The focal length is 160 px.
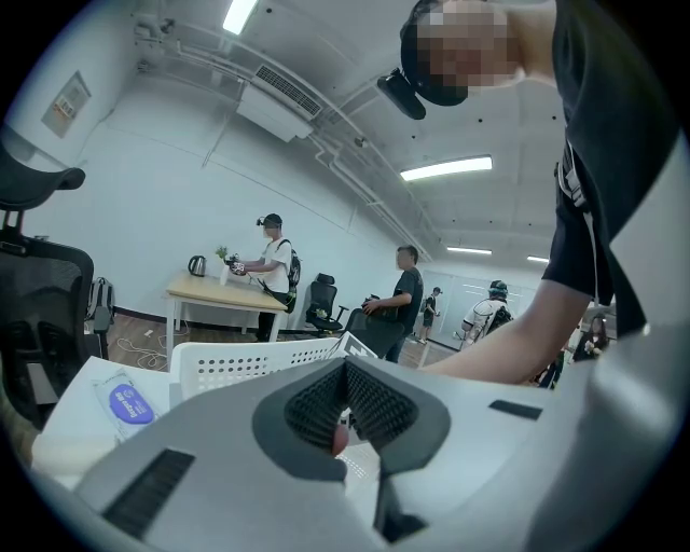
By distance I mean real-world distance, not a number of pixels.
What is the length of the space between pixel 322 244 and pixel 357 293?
1434 mm

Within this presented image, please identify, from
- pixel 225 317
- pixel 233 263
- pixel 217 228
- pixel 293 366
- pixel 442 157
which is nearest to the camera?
pixel 293 366

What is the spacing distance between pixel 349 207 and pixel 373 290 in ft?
6.837

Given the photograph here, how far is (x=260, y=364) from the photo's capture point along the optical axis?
26.4 centimetres

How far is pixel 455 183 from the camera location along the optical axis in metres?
2.800

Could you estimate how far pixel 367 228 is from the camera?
3.615 metres

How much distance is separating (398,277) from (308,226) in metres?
3.244

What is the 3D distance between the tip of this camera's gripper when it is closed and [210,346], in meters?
0.239

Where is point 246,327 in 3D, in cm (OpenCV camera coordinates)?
(-142.2, 72.4, 209.5)

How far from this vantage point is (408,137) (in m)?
2.119

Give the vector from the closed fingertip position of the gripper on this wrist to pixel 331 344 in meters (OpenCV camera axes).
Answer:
(-0.043, 0.123, 0.298)

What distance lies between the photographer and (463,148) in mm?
1907

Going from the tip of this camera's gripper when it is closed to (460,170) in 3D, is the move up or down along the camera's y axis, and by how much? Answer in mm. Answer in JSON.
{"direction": "up", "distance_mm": 1393}

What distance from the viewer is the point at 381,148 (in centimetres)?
251.5

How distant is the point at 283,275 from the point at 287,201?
4.195 feet

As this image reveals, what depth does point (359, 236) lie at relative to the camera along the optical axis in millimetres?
3494

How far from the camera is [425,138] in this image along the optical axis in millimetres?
2027

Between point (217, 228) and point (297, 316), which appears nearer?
point (217, 228)

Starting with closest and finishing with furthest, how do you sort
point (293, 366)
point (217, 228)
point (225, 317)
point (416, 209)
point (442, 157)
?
point (293, 366)
point (217, 228)
point (225, 317)
point (442, 157)
point (416, 209)

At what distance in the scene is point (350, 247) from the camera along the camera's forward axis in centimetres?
336.6

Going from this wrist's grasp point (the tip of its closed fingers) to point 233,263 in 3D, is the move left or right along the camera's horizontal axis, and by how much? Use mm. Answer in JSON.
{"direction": "left", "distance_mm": 1170}

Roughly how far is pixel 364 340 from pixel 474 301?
488.6 cm

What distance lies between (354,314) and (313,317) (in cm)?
133.1

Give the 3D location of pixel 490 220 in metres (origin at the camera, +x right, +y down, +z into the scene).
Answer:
(3.948, -1.547, 3.456)

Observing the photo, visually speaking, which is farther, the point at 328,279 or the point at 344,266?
the point at 344,266

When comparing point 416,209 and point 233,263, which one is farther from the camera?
point 416,209

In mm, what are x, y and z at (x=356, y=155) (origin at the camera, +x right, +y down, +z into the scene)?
(188, -2029, 2356)
